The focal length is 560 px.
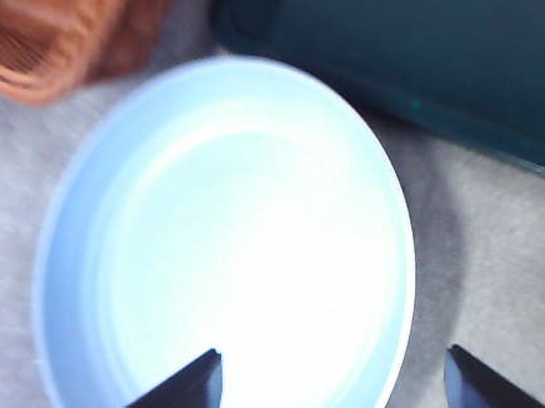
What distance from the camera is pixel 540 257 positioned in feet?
0.680

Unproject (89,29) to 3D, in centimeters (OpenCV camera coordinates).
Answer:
(-7.9, -7.6, 26.0)

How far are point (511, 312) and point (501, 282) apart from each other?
0.040ft

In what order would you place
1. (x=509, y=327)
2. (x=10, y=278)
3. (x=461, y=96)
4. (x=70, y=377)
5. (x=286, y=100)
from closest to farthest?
(x=509, y=327) < (x=461, y=96) < (x=286, y=100) < (x=70, y=377) < (x=10, y=278)

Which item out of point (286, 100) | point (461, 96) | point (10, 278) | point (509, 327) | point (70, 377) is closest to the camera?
point (509, 327)

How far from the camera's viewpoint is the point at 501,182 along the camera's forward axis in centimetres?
22.0

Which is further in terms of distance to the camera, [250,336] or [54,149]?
[54,149]

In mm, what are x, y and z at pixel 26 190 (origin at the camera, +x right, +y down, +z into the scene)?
(-148, -8, 364)

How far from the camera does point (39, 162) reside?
363mm

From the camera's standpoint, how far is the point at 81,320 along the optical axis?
0.967 feet

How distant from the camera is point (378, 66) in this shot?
25.5 centimetres

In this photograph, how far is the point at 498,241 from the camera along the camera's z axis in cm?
21.6

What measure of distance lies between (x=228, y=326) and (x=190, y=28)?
0.165 metres

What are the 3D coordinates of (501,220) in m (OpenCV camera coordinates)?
(0.091, 0.006, 0.217)

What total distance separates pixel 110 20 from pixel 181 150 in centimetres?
6.6

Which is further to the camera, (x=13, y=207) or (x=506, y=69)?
(x=13, y=207)

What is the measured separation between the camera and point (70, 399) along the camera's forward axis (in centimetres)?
27.3

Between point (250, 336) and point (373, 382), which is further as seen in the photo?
point (250, 336)

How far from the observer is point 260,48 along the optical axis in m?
0.288

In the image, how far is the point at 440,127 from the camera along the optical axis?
0.233 m

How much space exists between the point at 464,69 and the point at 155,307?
0.608 ft

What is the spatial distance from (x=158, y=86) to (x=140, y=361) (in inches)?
5.26

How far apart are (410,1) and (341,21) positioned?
3.4cm
